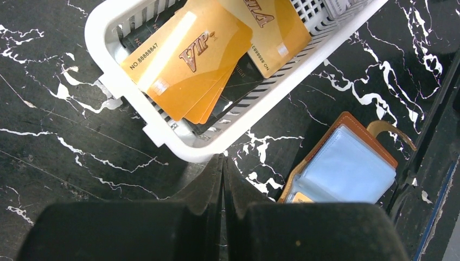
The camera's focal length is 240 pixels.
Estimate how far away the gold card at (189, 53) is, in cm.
16.6
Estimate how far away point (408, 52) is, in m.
0.283
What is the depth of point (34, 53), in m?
0.145
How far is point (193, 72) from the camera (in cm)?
17.0
